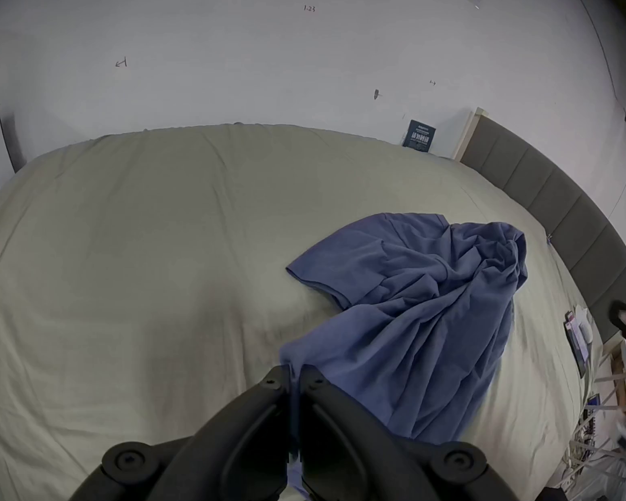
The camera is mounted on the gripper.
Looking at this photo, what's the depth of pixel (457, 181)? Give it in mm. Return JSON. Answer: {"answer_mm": 717}
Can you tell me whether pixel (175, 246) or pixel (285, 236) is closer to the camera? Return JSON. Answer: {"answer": "pixel (175, 246)"}
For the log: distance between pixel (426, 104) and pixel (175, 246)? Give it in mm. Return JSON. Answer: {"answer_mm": 1176}
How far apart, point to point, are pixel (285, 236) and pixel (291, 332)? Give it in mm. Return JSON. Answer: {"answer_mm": 135}
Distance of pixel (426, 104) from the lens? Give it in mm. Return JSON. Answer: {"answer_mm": 876}
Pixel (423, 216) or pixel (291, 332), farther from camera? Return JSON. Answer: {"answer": "pixel (423, 216)"}
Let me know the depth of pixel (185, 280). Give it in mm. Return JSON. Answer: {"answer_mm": 218}
